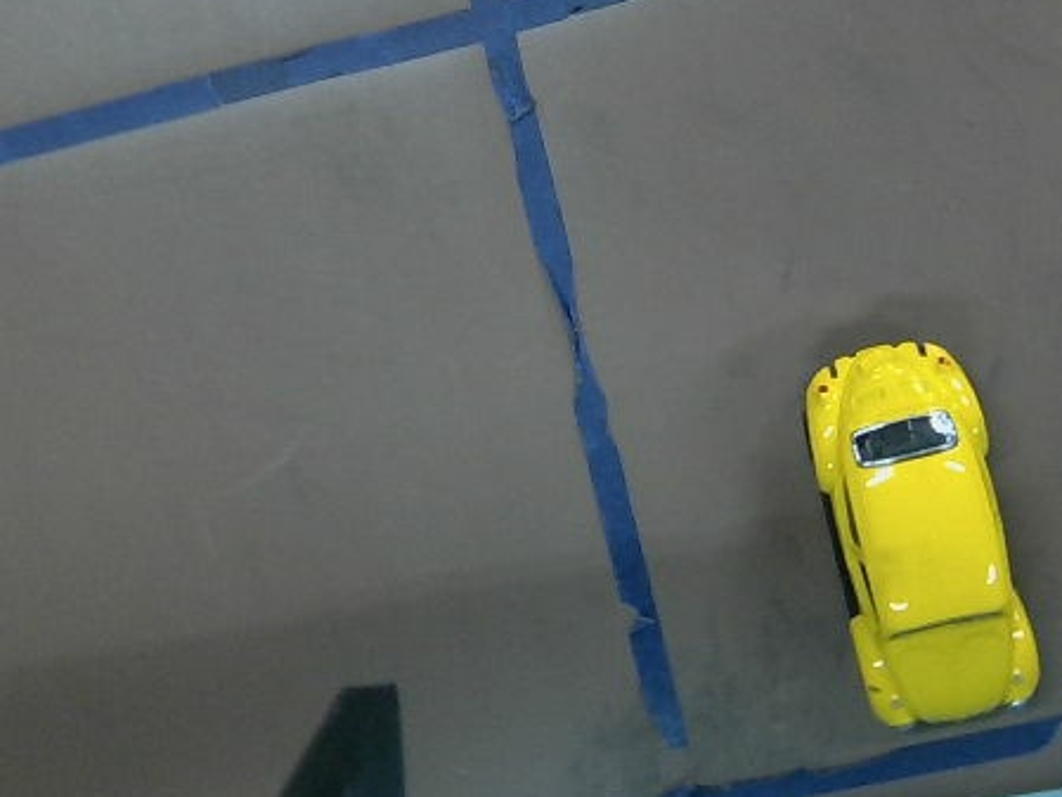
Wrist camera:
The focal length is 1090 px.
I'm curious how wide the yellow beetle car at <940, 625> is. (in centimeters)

4.4 cm

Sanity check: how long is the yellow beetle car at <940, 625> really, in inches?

4.1 in

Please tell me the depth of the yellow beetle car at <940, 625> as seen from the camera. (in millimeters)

285 mm

